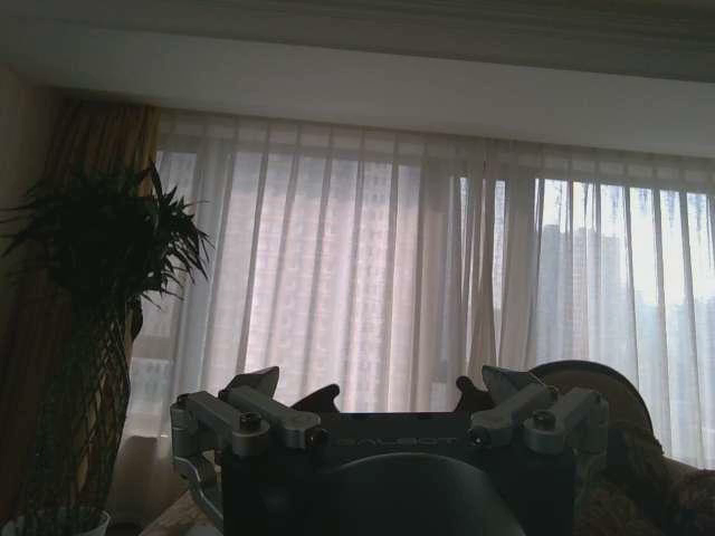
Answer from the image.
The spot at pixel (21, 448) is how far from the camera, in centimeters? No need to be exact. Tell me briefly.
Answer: The range from the camera to the spot at pixel (21, 448) is 211 centimeters.
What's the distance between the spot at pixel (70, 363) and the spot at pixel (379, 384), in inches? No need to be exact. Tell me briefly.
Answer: distance from the spot at pixel (70, 363) to the spot at pixel (379, 384) is roughly 57 inches
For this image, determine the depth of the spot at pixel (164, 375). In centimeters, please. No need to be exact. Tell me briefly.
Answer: The spot at pixel (164, 375) appears at a camera distance of 240 centimeters.
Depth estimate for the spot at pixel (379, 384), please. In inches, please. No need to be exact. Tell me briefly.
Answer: The camera sees the spot at pixel (379, 384) at a depth of 95 inches.
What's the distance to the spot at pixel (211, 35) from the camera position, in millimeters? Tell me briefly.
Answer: The estimated depth of the spot at pixel (211, 35) from the camera is 1744 millimeters.
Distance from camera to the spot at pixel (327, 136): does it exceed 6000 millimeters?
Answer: Nope.
